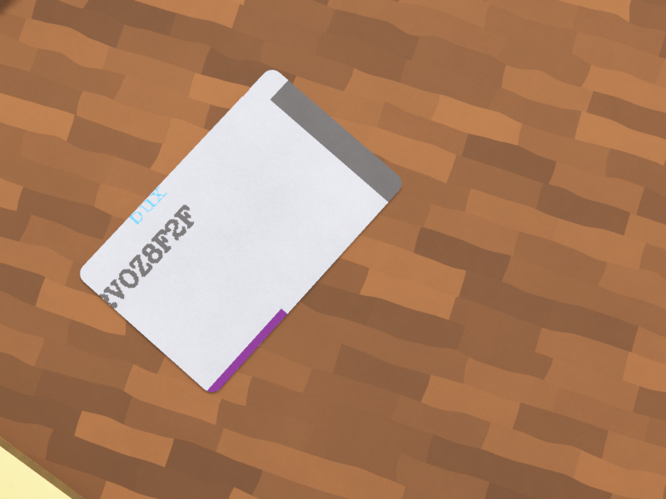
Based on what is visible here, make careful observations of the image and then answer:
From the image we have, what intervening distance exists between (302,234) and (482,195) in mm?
55

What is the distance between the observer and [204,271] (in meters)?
0.492

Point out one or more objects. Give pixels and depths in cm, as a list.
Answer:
- card (241, 230): 49.5 cm

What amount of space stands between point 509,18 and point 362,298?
0.099 meters

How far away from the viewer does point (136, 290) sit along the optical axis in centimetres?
49.0

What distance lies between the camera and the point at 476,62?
20.08 inches

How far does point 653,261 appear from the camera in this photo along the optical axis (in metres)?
0.501

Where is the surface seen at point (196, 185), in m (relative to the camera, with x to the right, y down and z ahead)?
(-0.040, -0.019, 0.497)

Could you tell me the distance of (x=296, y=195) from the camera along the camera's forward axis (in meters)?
0.498

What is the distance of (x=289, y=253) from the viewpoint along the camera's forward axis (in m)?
0.495

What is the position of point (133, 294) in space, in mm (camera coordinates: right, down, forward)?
(-58, 13, 490)

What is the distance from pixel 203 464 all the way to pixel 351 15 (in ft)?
0.469

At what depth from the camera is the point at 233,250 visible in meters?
0.494

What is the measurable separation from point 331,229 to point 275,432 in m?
0.062

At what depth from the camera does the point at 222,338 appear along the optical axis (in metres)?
0.489
